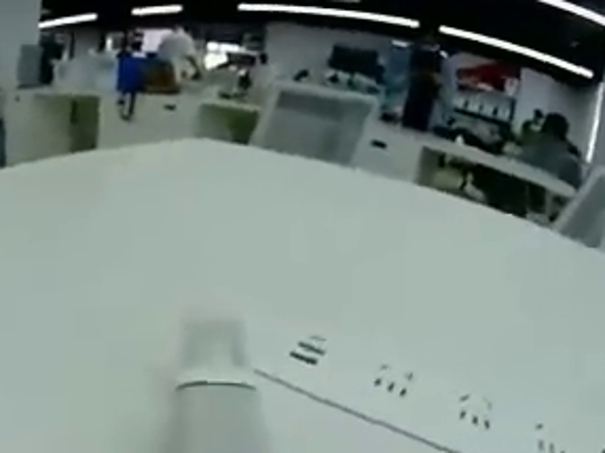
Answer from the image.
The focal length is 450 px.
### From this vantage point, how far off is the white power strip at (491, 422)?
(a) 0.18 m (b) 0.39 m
(a)

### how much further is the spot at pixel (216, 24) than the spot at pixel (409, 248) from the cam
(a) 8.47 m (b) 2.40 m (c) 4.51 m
(c)

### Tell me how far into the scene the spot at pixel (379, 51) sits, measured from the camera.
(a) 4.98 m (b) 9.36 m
(a)

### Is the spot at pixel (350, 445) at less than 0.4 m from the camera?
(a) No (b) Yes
(b)

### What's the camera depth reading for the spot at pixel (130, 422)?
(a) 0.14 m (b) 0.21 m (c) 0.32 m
(a)

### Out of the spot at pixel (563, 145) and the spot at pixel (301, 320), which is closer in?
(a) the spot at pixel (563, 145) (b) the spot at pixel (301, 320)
(b)

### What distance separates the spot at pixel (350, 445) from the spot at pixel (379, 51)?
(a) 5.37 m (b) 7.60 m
(a)

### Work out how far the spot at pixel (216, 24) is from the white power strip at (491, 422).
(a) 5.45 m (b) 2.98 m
(a)

